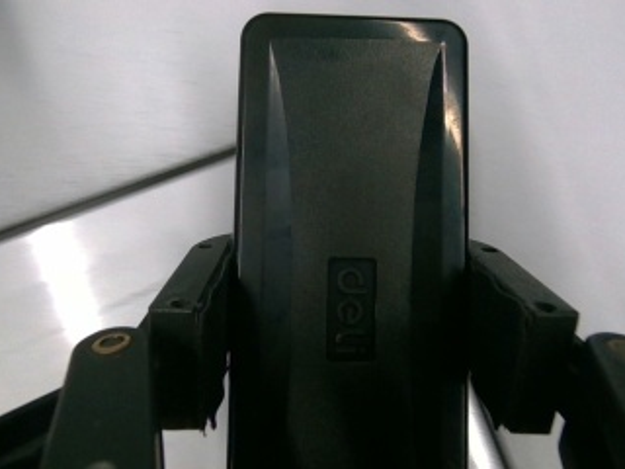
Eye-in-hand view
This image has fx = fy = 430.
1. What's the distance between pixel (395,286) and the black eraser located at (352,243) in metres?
0.011 m.
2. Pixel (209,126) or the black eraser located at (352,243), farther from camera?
Pixel (209,126).
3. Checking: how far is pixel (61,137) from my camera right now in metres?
0.113 m.
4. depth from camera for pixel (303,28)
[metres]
0.080 m.
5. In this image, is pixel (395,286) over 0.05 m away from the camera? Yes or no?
Yes.
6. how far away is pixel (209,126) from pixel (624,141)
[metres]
0.128 m.
